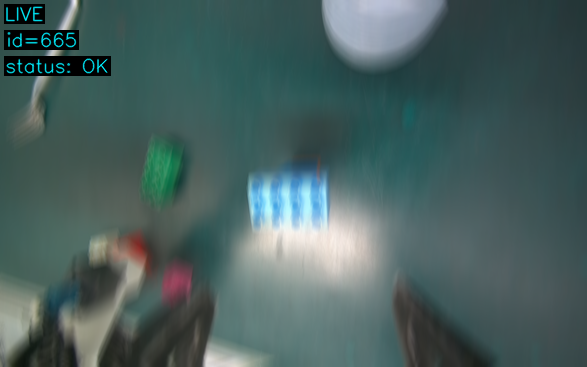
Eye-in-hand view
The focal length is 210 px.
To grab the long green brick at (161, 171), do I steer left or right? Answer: Left
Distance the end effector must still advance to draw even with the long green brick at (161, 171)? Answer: Around 17.3 centimeters
